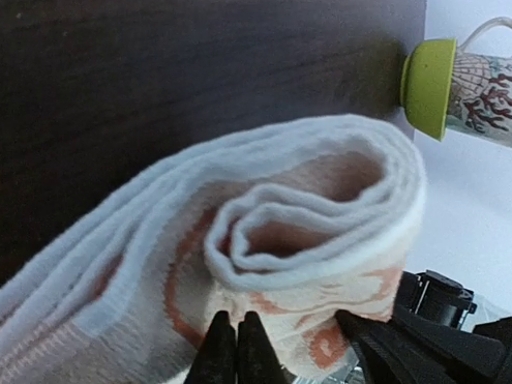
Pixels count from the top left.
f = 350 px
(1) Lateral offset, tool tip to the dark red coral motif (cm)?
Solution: right by 22.9 centimetres
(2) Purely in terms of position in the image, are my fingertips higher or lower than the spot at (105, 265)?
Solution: lower
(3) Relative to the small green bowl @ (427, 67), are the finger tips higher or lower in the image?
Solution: lower
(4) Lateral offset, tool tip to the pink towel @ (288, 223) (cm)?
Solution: right by 1.1 centimetres
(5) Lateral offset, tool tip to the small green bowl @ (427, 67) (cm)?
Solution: right by 17.8 centimetres
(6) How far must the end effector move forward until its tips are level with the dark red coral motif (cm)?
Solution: 19.2 centimetres
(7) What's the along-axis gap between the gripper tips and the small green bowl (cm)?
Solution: 22.9 centimetres
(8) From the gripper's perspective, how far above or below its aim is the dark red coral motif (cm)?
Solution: up by 1.0 centimetres
